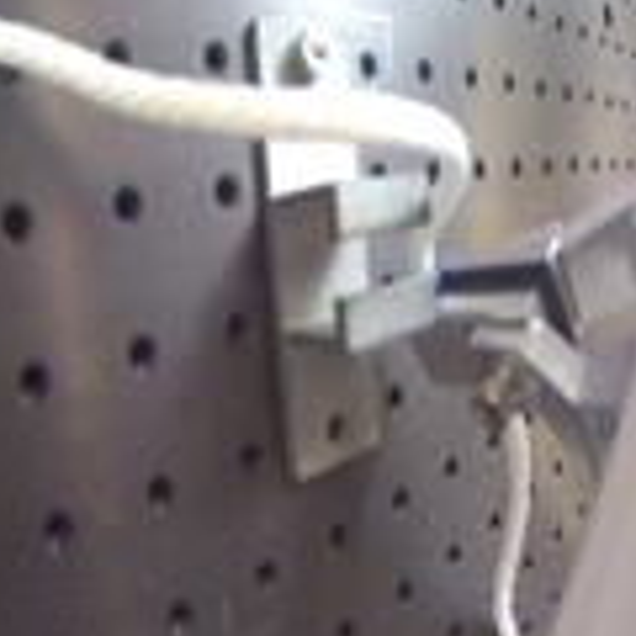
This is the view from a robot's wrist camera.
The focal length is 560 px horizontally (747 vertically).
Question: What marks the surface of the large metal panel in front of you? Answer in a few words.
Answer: Rows of small round holes

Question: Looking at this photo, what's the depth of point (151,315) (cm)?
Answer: 12.0 cm.

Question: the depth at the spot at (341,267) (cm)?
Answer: 14.7 cm.

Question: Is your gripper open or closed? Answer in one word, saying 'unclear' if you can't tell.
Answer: Unclear

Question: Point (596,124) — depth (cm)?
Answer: 25.2 cm.

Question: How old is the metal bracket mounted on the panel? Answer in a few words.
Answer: Can't tell from the photo

